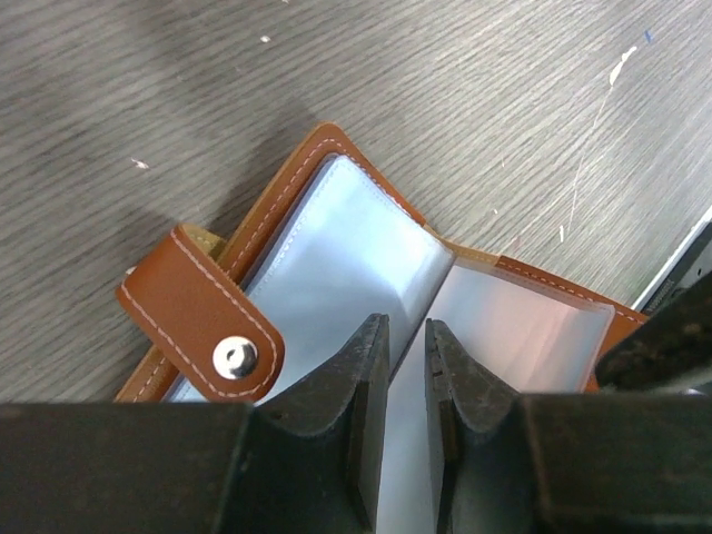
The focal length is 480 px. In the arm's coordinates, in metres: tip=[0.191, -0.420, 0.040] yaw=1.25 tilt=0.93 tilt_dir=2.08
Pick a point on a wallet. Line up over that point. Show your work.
Wallet: pixel (335, 256)
Going straight down, the gripper lands at: (362, 311)
Offset right in the image ~ -0.017 m
Offset up in the image ~ 0.024 m
Image right, in the arm's axes = (cos(yaw), sin(yaw)) = (cos(1.25), sin(1.25)) = (0.315, 0.949)
Image up, in the arm's axes = (-sin(yaw), cos(yaw)) = (-0.949, 0.315)
Move = offset right * image right + offset up * image up = -0.017 * (0.315, 0.949) + 0.024 * (-0.949, 0.315) = (-0.028, -0.009) m
Goal = tip + move = (0.191, -0.420) + (-0.028, -0.009) = (0.163, -0.429) m
Distance to move = sqrt((-0.028)**2 + (-0.009)**2) = 0.029 m
Lined up already (within 0.02 m)? 0.029 >= 0.02, so no
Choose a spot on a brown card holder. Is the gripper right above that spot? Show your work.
Brown card holder: pixel (181, 297)
Going straight down, the gripper lands at: (362, 311)
Offset right in the image ~ -0.062 m
Offset up in the image ~ 0.023 m
Image right, in the arm's axes = (cos(yaw), sin(yaw)) = (cos(1.25), sin(1.25)) = (0.315, 0.949)
Image up, in the arm's axes = (-sin(yaw), cos(yaw)) = (-0.949, 0.315)
Move = offset right * image right + offset up * image up = -0.062 * (0.315, 0.949) + 0.023 * (-0.949, 0.315) = (-0.041, -0.052) m
Goal = tip + move = (0.191, -0.420) + (-0.041, -0.052) = (0.150, -0.472) m
Distance to move = sqrt((-0.041)**2 + (-0.052)**2) = 0.066 m
Lined up (within 0.02 m)? 0.066 >= 0.02, so no
